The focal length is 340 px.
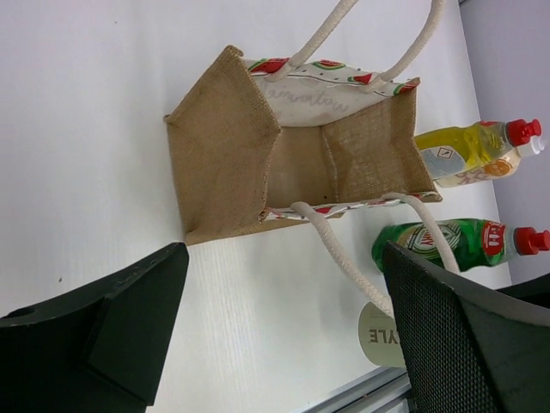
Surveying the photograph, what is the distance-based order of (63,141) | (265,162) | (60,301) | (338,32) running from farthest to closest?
(338,32)
(63,141)
(265,162)
(60,301)

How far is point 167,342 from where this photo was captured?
0.126 m

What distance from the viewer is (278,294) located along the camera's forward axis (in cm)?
40.2

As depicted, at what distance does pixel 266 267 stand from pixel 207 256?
75 mm

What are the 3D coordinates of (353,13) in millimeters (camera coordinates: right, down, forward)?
(122, -318, 547)

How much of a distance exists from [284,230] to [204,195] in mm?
136

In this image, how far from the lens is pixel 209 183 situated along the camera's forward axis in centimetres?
30.5

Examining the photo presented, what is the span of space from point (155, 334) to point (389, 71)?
295 mm

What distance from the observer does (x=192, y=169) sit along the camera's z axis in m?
0.324

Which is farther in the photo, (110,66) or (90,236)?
(110,66)

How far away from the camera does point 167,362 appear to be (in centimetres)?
32.4

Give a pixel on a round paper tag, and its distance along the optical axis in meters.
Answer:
(378, 335), 0.344 meters

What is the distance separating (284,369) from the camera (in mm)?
393

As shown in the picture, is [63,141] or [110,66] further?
[110,66]

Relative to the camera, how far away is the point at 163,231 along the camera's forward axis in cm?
33.9

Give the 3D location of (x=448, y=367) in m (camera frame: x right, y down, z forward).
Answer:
(0.045, 0.043, 0.089)

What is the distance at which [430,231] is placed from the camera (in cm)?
28.8

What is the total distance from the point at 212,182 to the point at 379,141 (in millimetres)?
189

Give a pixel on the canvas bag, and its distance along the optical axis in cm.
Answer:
[258, 155], 24.6 cm
